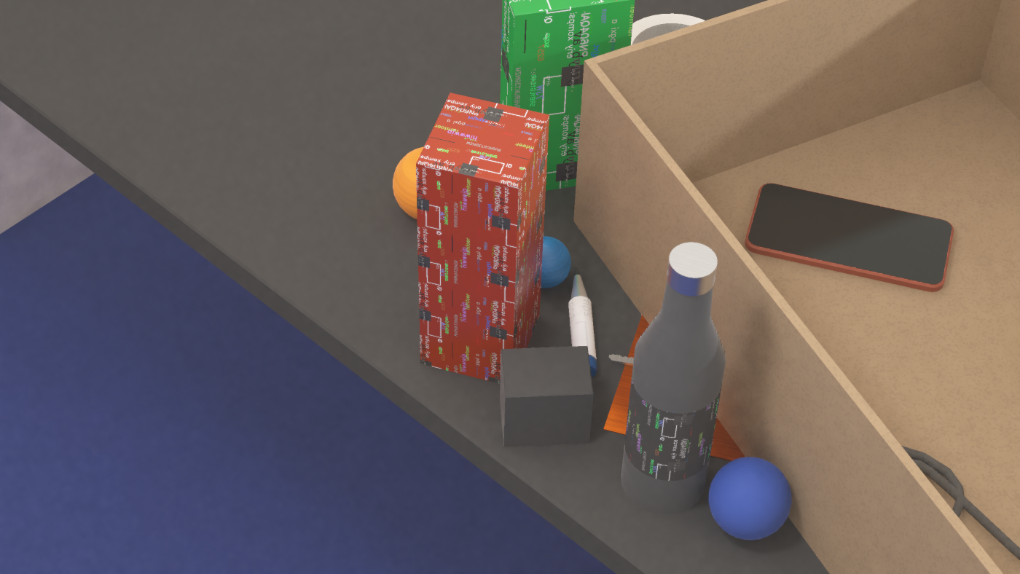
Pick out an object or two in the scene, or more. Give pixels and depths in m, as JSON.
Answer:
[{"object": "marker", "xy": [582, 320], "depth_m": 1.423}, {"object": "box", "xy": [546, 395], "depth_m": 1.323}]

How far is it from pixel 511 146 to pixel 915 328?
375 millimetres

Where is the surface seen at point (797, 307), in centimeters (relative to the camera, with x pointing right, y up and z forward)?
(22.1, -1.5, 145.6)

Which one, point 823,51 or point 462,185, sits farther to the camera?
point 823,51

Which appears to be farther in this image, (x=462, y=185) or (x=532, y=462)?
(x=532, y=462)

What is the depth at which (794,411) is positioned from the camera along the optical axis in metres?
1.264

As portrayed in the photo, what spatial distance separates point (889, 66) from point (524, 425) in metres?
0.463

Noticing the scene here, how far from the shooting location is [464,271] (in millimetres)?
1322

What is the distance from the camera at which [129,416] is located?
2135 mm

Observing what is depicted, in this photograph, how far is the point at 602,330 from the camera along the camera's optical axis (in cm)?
144.0

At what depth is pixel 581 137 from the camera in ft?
4.730

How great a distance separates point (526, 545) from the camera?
79.94 inches

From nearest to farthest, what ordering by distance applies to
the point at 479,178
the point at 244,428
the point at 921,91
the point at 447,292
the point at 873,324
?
the point at 479,178, the point at 447,292, the point at 873,324, the point at 921,91, the point at 244,428

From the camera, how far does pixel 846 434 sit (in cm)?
120.6

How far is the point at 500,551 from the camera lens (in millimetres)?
2025

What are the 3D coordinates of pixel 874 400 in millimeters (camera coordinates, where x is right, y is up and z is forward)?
(268, -84, 1396)

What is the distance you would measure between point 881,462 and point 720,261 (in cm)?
19.2

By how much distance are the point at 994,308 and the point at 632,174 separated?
0.311m
